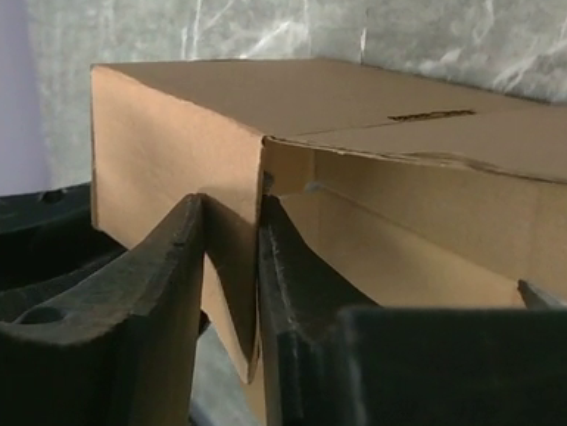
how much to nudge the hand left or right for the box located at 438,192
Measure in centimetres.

Right: 7.4 cm.

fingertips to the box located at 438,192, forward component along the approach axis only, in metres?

Approximately 0.041 m.

